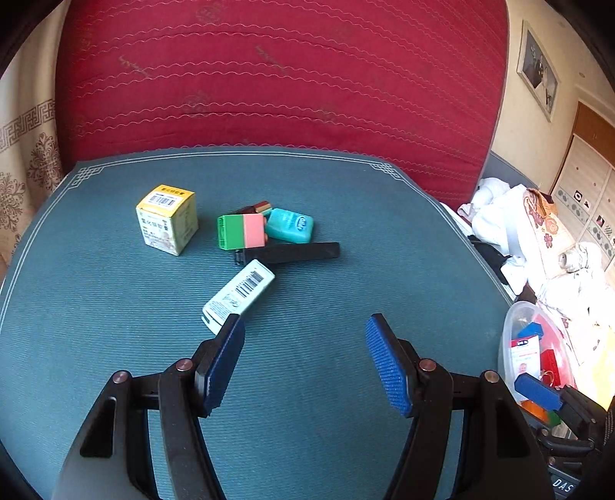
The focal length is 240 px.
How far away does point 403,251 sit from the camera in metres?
0.30

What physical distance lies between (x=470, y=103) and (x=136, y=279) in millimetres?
1125

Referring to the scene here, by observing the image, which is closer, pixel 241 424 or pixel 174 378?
pixel 174 378

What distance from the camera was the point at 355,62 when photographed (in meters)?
0.44

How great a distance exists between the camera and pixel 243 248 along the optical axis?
20.5 cm

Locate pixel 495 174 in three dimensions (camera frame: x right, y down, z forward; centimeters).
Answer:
(131.8, -57.2, 114.5)

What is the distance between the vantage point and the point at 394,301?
23.2 centimetres

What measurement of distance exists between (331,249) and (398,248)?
120mm

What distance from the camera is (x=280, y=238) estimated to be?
254 mm

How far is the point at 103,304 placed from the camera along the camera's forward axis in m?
0.16

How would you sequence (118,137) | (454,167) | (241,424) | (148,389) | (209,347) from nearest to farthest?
(148,389), (209,347), (241,424), (118,137), (454,167)

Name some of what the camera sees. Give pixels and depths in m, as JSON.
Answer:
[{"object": "yellow box", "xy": [167, 219], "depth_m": 0.179}, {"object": "teal case", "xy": [289, 225], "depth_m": 0.253}, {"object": "black bar", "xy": [288, 253], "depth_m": 0.217}, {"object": "white barcode box", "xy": [238, 296], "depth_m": 0.172}, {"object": "green-pink block", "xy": [241, 231], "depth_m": 0.208}, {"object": "red headboard", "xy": [277, 77], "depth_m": 0.418}]

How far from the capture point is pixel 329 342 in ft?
0.62

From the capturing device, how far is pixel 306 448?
4.86 inches

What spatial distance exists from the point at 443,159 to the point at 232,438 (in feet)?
3.27

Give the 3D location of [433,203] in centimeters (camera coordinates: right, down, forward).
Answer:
(27.0, -11.3, 43.0)

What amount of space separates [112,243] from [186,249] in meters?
0.10
